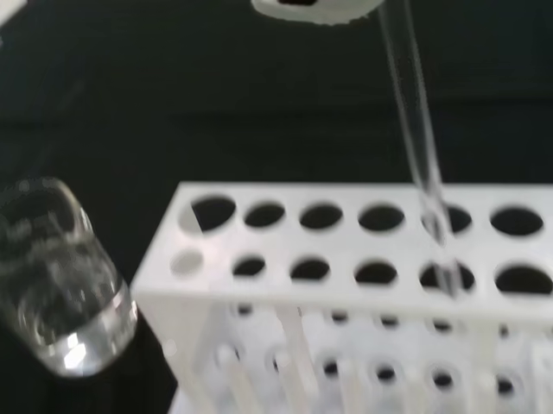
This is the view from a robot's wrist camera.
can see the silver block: no
the point at <104, 35> observed depth: 66.5 centimetres
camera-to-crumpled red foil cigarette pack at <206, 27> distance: no crumpled red foil cigarette pack in view
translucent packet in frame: no
the white test tube rack at <346, 285> ↔ the point at <195, 167> distance: 25.3 centimetres
